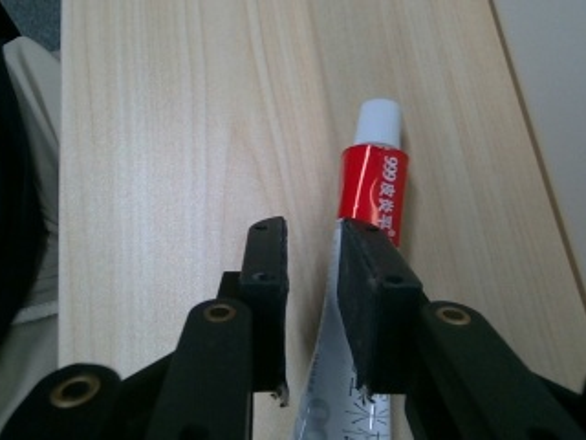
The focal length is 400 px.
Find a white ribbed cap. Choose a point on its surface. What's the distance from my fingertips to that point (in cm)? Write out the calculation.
Where the fingertips would meet: at (304, 243), depth ≈ 11.2 cm
White ribbed cap: at (379, 125), depth ≈ 12.6 cm
Forward = object depth - fingertip depth = 12.6 - 11.2 = 1.4 cm
Right of the fingertips ≈ 2.5 cm
Down from the fingertips ≈ -3.6 cm
Straight-line distance = √(forward² + right² + down²) = √(1.4² + 2.5² + (-3.6)²) = 4.6 cm
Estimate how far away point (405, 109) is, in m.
0.146
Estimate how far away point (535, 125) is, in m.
0.136
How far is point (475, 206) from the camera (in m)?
0.134
